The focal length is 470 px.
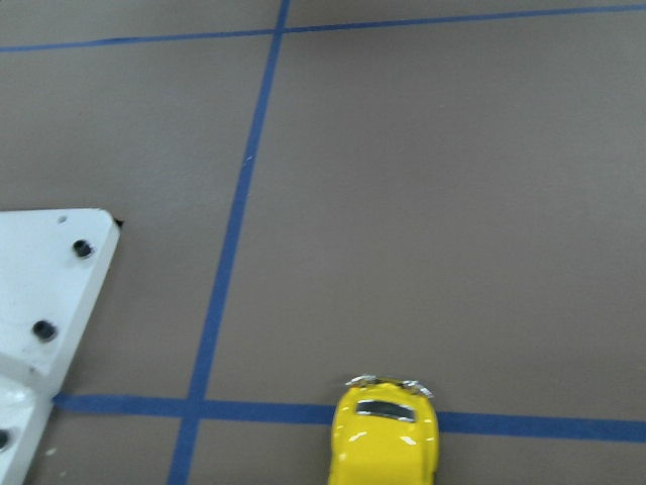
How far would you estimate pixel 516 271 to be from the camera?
277 mm

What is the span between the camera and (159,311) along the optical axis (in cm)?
29.6

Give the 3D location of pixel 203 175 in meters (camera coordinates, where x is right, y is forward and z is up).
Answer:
(-0.093, 0.362, 0.051)

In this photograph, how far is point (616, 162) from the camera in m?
0.320

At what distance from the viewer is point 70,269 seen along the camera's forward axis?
320 mm

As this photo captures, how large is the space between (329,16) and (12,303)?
0.388m

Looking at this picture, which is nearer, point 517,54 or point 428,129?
point 428,129

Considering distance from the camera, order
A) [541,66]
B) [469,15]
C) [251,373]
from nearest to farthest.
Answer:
[251,373] < [541,66] < [469,15]

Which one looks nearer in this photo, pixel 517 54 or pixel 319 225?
pixel 319 225

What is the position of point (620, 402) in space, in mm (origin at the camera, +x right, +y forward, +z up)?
(145, 226, -79)

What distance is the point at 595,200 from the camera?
30.2 centimetres

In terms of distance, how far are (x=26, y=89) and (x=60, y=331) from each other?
323 mm

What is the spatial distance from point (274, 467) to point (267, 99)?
0.974 ft

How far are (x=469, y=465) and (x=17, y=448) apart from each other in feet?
0.772

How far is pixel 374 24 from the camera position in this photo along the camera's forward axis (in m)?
0.461

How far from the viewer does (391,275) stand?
286 mm

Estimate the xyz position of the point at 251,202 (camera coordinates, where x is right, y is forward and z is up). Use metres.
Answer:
(-0.052, 0.338, 0.028)

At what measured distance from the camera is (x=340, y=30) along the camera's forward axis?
18.26 inches

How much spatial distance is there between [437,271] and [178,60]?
1.143ft

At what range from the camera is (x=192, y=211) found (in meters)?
0.342

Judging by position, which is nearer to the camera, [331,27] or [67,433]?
[67,433]

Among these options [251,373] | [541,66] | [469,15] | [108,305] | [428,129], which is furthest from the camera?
[469,15]

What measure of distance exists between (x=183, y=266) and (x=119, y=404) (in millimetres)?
93
